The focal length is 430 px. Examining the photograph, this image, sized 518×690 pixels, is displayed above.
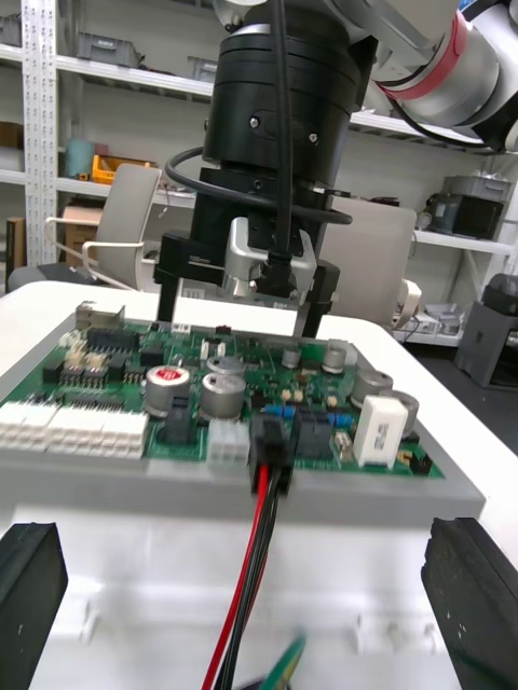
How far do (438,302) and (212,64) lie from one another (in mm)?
2205

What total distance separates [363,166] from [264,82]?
282.8 centimetres

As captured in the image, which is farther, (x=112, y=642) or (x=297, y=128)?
(x=297, y=128)

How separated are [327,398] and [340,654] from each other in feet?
0.37

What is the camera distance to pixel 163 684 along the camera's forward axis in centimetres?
17.9

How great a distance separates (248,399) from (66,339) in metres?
0.10

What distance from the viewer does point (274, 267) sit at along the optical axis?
179 mm

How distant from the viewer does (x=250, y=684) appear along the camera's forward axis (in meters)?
0.18

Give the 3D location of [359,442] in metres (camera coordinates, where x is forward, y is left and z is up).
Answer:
(0.162, -0.040, -0.038)

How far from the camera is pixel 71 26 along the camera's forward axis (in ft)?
7.12

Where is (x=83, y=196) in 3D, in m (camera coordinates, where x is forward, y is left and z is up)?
(2.348, 0.958, 0.820)

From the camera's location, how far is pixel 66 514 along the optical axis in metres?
0.15

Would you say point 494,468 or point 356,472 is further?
point 494,468

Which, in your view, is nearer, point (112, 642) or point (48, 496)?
point (48, 496)

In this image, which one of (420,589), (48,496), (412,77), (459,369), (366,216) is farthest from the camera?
(459,369)

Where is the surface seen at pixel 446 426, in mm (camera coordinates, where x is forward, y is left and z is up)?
(530, -240, -105)

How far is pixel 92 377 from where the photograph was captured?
191 millimetres

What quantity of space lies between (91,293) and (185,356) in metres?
0.65

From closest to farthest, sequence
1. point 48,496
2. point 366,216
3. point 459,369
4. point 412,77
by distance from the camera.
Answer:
point 48,496 → point 412,77 → point 366,216 → point 459,369

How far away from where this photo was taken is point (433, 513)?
0.499 ft

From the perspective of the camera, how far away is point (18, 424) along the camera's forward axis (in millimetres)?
139

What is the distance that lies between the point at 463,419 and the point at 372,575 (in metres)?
0.45

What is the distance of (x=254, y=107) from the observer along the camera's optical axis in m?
0.23
